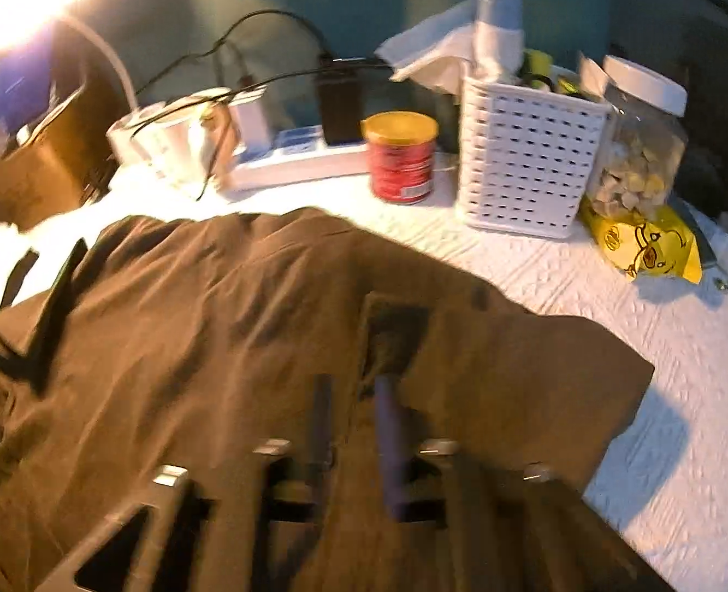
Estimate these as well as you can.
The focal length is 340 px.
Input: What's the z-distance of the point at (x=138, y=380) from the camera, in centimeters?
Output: 17.7 centimeters
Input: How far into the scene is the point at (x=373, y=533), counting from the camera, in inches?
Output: 4.9 inches
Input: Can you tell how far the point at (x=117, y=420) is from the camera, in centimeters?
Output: 16.2 centimeters
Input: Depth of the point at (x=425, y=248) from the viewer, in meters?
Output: 0.237 meters
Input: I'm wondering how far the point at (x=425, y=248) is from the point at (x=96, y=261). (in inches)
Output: 11.0 inches
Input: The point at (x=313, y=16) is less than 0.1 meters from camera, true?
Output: no
